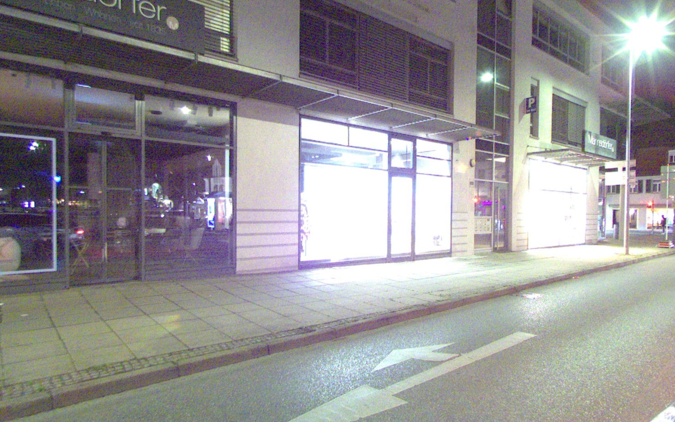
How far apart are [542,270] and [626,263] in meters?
5.00

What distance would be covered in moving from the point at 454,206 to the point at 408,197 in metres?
1.61

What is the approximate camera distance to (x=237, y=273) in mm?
8485

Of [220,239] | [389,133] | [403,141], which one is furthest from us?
[403,141]

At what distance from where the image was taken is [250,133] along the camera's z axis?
8.82 m

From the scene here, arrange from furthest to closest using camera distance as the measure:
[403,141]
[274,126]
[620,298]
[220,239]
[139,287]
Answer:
[403,141] → [220,239] → [274,126] → [620,298] → [139,287]

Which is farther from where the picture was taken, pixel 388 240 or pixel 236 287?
pixel 388 240

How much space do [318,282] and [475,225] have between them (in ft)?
26.6

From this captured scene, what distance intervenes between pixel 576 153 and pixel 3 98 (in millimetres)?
18623

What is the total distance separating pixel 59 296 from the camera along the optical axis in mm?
6006

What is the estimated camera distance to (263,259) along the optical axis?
9021mm

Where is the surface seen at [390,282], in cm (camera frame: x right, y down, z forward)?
(106, 138, 838)

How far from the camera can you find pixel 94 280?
705cm

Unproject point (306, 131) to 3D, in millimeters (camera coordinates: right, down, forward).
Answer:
(-892, -2187, 11978)

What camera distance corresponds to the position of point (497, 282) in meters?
8.80

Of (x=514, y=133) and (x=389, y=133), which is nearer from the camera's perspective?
(x=389, y=133)

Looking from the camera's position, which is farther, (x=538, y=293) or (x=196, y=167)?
(x=196, y=167)

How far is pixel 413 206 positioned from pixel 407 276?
3.51 metres

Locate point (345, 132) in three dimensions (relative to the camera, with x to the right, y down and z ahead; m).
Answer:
(0.18, -1.91, 10.66)

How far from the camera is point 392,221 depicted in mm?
12146

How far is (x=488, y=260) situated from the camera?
41.2ft

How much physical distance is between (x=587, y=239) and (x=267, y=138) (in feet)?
59.9

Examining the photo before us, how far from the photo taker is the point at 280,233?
9.33 m
